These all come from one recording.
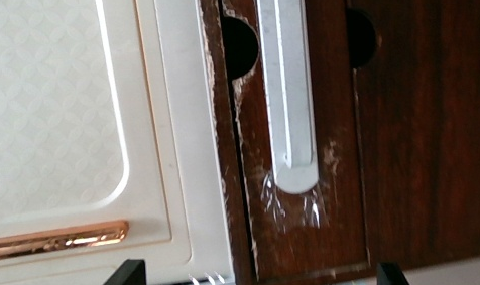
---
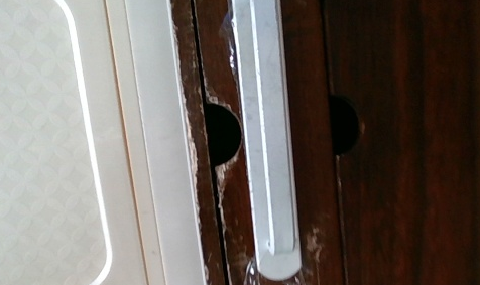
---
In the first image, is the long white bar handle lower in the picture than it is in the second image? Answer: No.
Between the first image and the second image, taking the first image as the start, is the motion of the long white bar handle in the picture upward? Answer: No.
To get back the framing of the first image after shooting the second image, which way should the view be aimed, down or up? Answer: Down.
